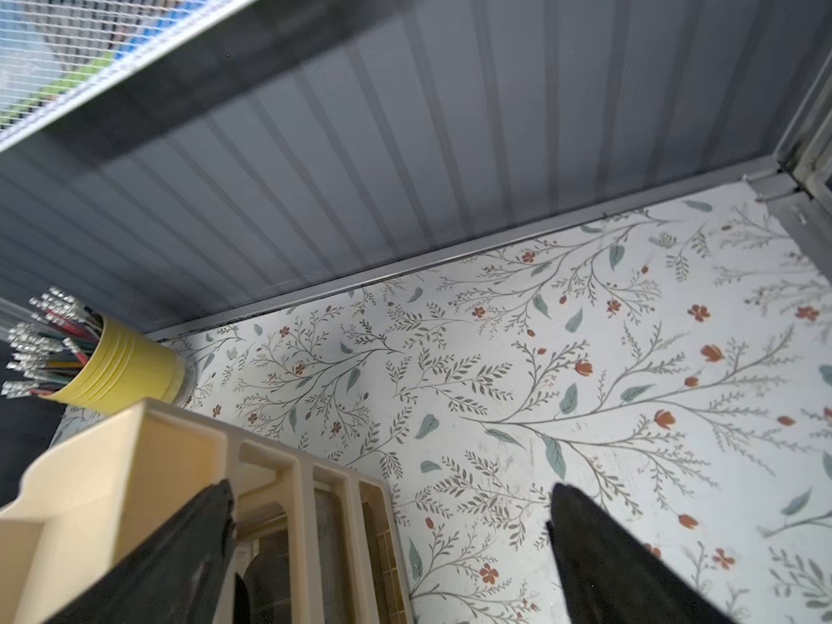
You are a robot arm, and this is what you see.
(1) Find how much the beige organizer at (53, 518) is above or below the end effector axis, per the wrist camera. Answer in inches. Return JSON. Count up as positive.
Solution: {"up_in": -4.5}
(2) Could you tell me how far to the left or right the beige organizer at (53, 518) is from the fingers? Answer in inches. Return JSON. Positive means right.
Solution: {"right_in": -8.2}
(3) How far away does the beige organizer at (53, 518) sit from the point where this was shot? Answer in inches. Return JSON.
Solution: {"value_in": 8.3}
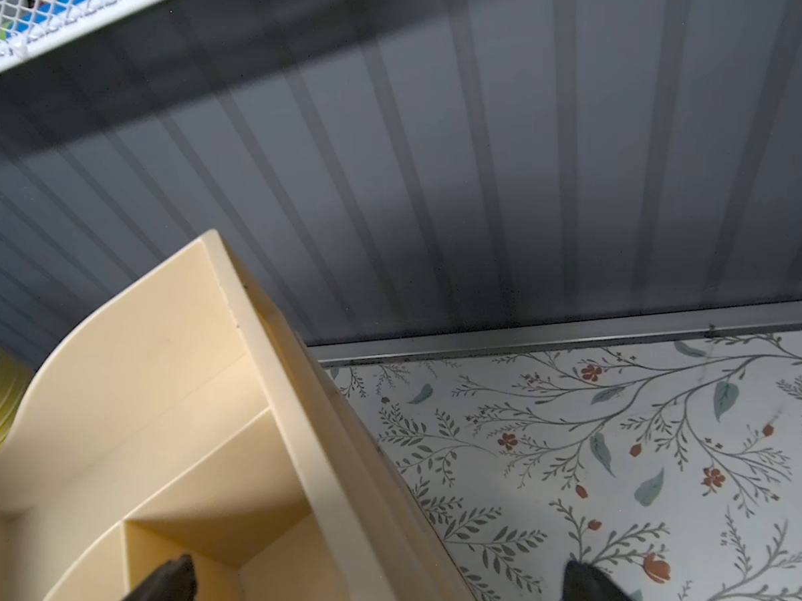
(4) Could you tell me how far to the left or right the beige organizer at (214, 459) is from the fingers? Answer in inches. Return JSON. Use signs: + is right.
Solution: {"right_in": -2.2}
(5) How far away does the beige organizer at (214, 459) sit from the point where this was shot? Answer in inches. Return JSON.
Solution: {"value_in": 5.6}
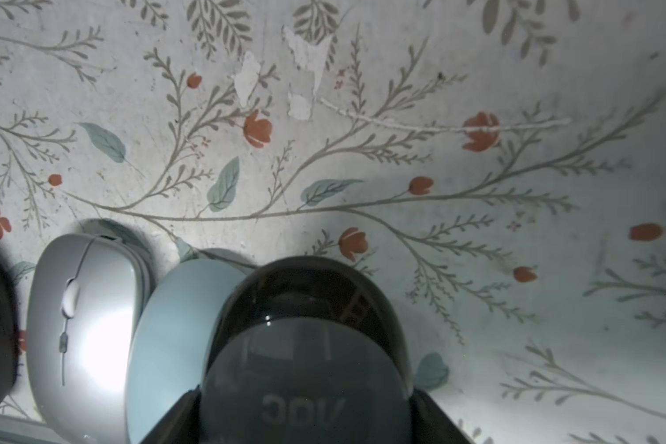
(6) Could you tell me how far to the left or right the grey mouse at (90, 290) is from the fingers? Answer in inches. Return JSON. Use signs: + is right.
Solution: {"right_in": -3.9}
(7) How far away does the grey mouse at (90, 290) sit from the point where this was shot? Answer in inches. Return JSON.
Solution: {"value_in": 5.2}
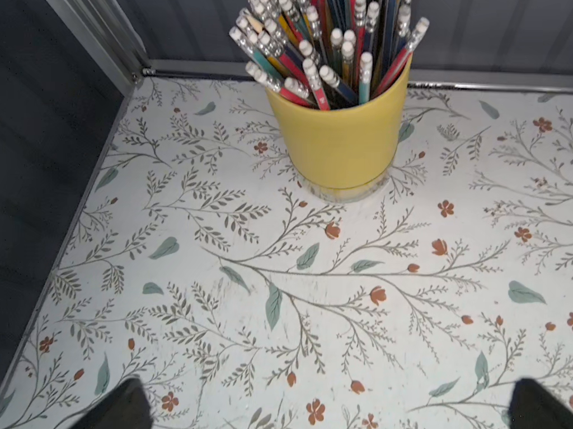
(8) Could you tell me how far to the left or right the yellow pencil cup at (341, 143) is from the fingers? Answer in inches. Return JSON. Count right as positive.
Solution: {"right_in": 0.4}
(9) How far away does the yellow pencil cup at (341, 143) sit from the point where this was shot? Answer in inches. Return JSON.
Solution: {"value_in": 11.0}
